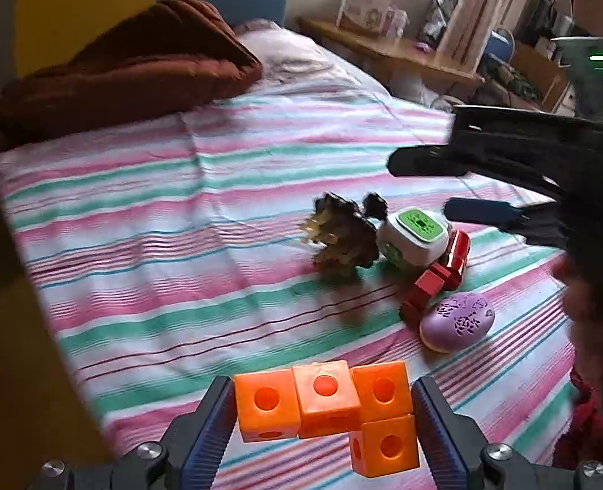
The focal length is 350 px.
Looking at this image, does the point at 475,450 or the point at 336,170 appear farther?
the point at 336,170

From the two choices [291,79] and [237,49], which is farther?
[291,79]

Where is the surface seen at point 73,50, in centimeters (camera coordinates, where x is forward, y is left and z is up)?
(63.3, 56.8, 50.5)

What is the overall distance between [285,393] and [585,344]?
132mm

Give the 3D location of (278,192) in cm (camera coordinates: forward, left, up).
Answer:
(33.2, 2.2, 5.1)

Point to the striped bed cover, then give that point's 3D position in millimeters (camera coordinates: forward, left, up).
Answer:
[172, 256], at (251, 97, -7)

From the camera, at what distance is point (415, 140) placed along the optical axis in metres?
0.491

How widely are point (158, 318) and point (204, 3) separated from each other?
1.778ft

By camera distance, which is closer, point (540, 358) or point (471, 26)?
point (540, 358)

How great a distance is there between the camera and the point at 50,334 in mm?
180

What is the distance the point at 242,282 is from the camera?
246 mm

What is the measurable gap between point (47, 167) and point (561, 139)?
424 millimetres

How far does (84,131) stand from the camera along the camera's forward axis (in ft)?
1.167

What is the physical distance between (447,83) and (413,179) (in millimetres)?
963

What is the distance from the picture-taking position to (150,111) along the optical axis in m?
0.386

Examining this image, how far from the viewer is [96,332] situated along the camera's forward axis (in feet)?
0.625

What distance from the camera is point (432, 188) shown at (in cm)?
40.2

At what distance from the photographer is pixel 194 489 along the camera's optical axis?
0.065 m
